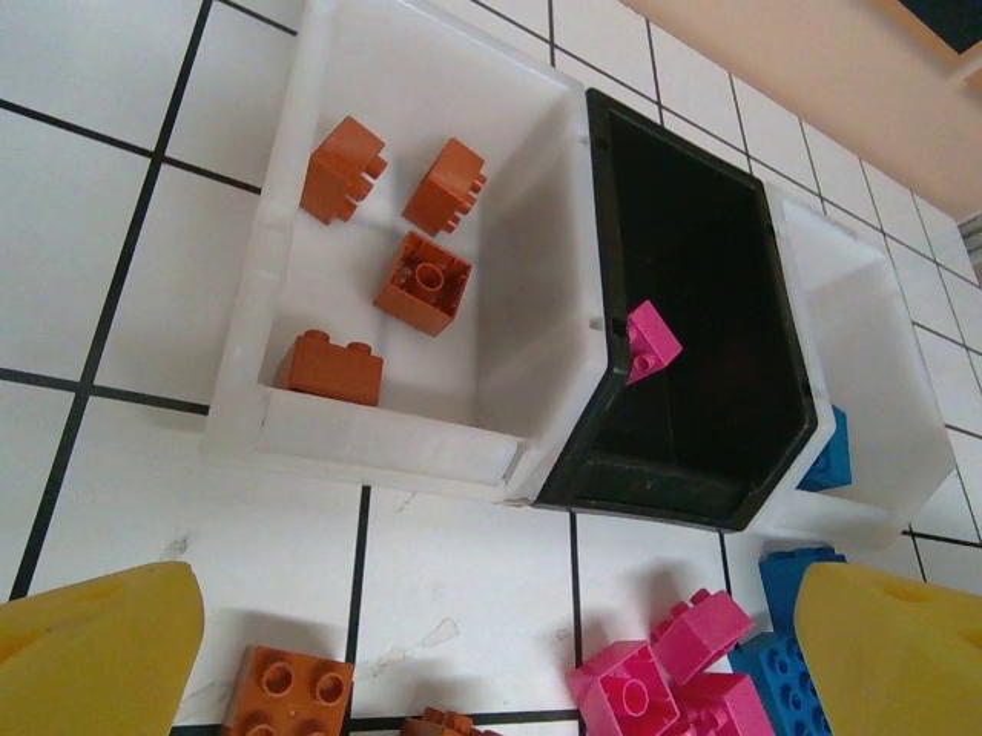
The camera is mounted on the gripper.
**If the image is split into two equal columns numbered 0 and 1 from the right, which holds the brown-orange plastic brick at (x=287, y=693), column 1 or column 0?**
column 1

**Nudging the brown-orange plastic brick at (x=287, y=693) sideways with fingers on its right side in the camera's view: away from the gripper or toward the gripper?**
away from the gripper

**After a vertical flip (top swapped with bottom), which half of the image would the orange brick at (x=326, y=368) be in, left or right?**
left

